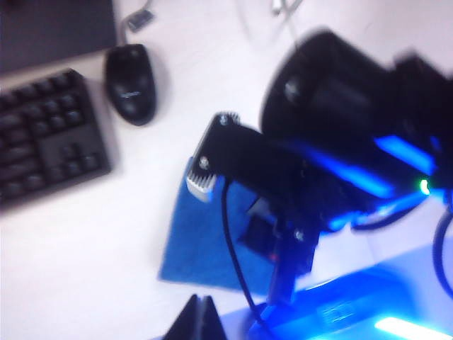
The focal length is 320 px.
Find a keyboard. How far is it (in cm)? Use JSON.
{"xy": [52, 150], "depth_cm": 38.4}
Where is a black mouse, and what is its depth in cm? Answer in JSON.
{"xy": [129, 79], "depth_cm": 39.9}
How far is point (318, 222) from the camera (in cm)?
23.4
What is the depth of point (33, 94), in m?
0.385
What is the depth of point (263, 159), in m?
0.232
